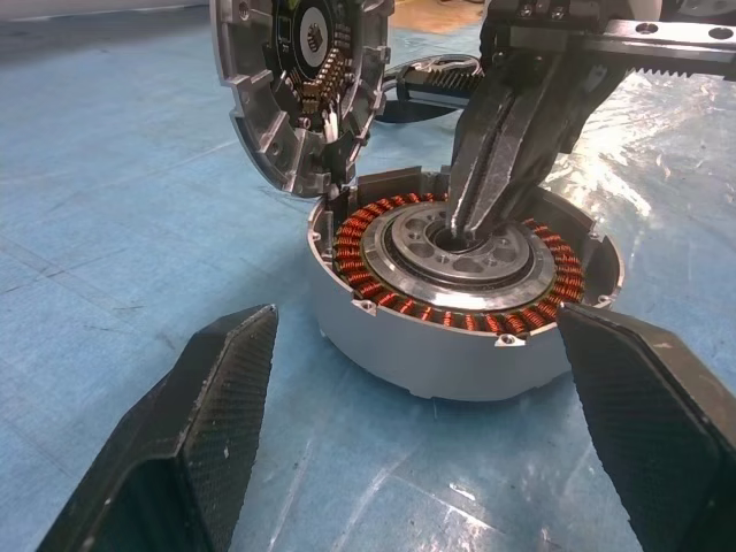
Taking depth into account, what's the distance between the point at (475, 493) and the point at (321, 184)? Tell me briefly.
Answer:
About 98 mm.
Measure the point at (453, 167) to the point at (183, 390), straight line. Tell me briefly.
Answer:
103 mm or so.
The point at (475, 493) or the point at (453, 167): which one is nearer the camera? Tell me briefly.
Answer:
Pretty sure it's the point at (475, 493).
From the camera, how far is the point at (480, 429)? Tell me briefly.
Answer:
Roughly 124 mm from the viewpoint.
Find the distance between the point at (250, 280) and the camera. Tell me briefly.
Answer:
That's 167 mm.
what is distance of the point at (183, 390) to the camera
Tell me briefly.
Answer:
The point at (183, 390) sits about 67 mm away.
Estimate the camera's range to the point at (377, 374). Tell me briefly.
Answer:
The camera is 126 mm from the point at (377, 374).
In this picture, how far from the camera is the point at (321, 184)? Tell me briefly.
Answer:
That's 144 mm.
